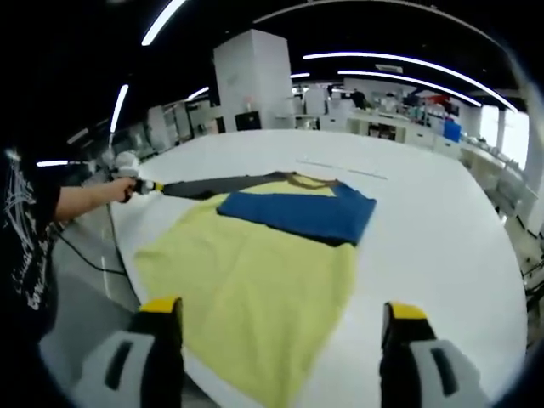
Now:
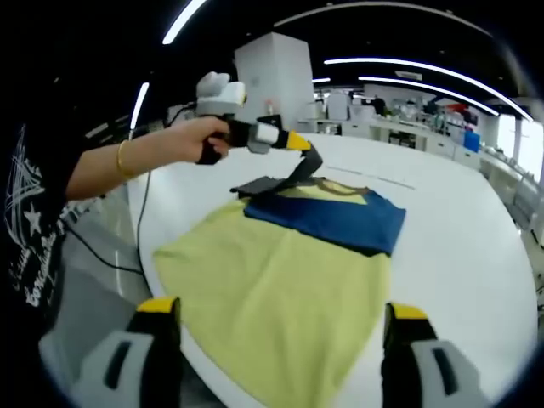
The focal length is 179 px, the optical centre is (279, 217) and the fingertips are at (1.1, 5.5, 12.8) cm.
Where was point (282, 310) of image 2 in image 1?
[250, 303]
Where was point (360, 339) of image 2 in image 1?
[325, 328]
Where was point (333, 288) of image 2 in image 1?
[298, 279]
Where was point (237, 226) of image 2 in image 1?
[210, 224]
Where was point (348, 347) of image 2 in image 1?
[313, 335]
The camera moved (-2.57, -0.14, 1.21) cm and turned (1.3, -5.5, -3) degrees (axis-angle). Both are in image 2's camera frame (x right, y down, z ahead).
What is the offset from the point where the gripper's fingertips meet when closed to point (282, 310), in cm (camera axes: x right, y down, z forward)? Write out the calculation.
In image 1: (250, 303)
Lens distortion: too large to triangulate
Depth by eye ≈ 18.7 cm
Right of the camera ≈ 0.4 cm
Down from the camera ≈ 10.7 cm
From the fingertips = (right, down, depth) − fingertips = (0.4, 10.7, 18.7) − (1.1, 5.5, 12.8) = (-0.7, 5.2, 5.9) cm
Between the fingers? no
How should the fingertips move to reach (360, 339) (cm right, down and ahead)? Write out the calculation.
In image 1: (325, 328)
Lens distortion: too large to triangulate
Depth by eye ≈ 14.0 cm
Right of the camera ≈ 8.5 cm
Down from the camera ≈ 12.7 cm
From the fingertips = (right, down, depth) − fingertips = (8.5, 12.7, 14.0) − (1.1, 5.5, 12.8) = (7.4, 7.2, 1.2) cm
Between the fingers? no
